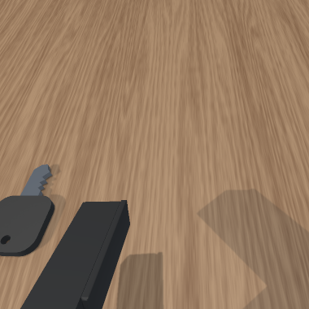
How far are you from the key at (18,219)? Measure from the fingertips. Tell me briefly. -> Looks like 0.097 m.
